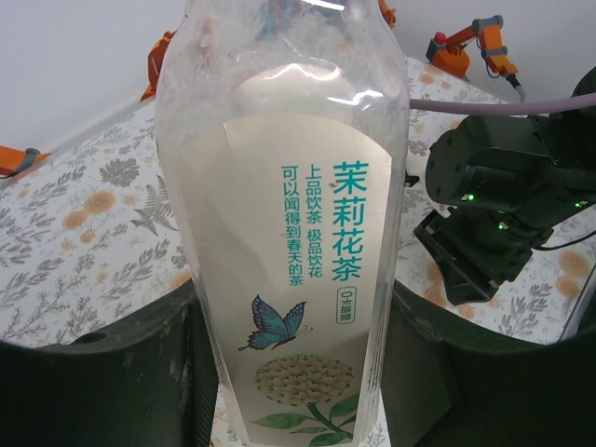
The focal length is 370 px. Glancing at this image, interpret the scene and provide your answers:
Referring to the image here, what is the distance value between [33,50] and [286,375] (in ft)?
1.998

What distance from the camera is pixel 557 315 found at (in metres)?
0.442

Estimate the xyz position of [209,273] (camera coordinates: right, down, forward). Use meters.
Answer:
(-0.022, 0.013, 0.095)

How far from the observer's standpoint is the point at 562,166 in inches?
9.63

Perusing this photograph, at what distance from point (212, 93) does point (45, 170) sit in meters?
0.611

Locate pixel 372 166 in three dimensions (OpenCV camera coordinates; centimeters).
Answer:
(1.7, -1.3, 7.9)

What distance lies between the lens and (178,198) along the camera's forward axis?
86 mm

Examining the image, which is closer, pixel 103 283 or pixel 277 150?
pixel 277 150

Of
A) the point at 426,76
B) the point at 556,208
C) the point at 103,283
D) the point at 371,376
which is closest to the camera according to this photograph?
the point at 371,376

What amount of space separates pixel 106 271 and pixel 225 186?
454 millimetres

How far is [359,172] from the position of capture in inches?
3.13

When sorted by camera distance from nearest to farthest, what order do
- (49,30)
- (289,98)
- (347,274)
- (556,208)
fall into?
1. (289,98)
2. (347,274)
3. (556,208)
4. (49,30)

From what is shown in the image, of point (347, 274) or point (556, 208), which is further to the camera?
point (556, 208)

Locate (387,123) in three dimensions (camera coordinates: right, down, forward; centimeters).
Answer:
(2.0, -2.2, 7.8)

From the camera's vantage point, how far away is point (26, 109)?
541 mm

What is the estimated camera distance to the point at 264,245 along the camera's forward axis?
8.8 centimetres

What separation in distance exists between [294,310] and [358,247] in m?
0.025

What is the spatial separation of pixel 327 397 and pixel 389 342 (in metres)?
0.028

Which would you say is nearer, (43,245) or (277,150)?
(277,150)

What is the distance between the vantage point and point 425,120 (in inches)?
24.72

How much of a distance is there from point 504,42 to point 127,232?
732 mm

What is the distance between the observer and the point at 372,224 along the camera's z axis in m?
0.087

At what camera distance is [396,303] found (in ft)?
0.340
